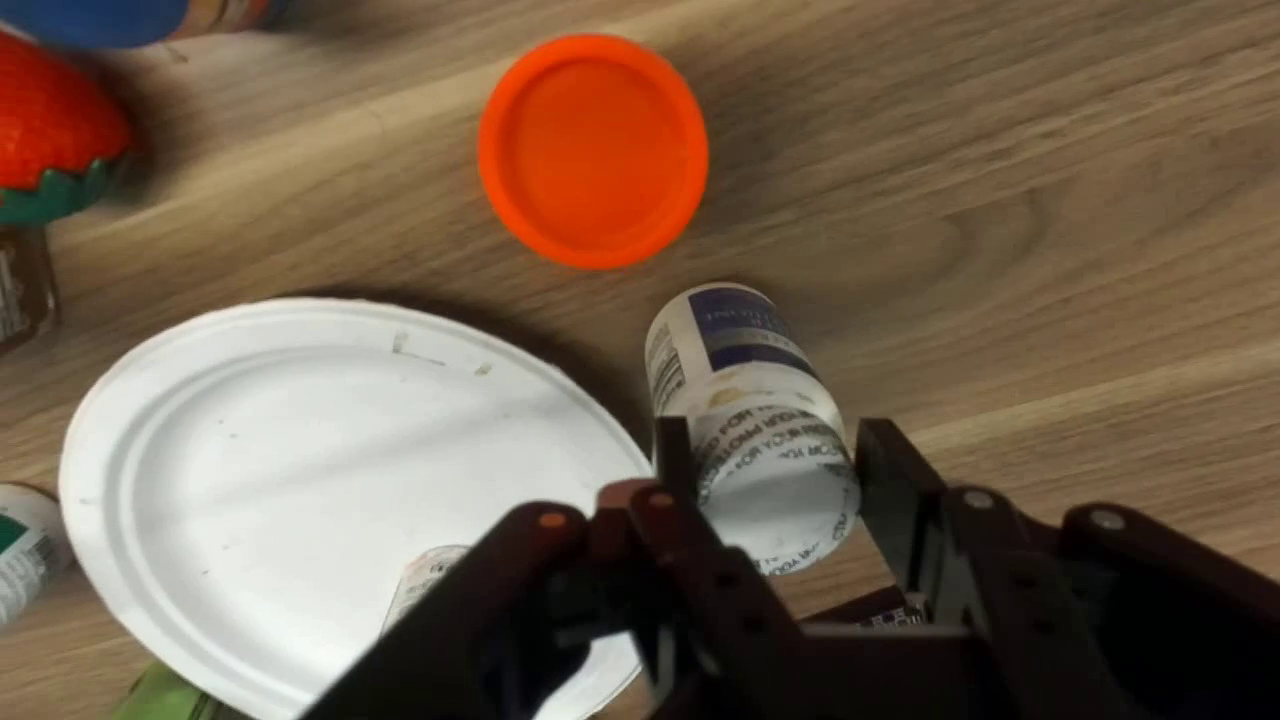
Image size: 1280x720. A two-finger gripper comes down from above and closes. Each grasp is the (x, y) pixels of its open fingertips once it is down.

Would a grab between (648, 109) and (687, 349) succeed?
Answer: No

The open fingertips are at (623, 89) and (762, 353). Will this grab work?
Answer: No

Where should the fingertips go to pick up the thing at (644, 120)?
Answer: [[457, 85], [735, 174]]

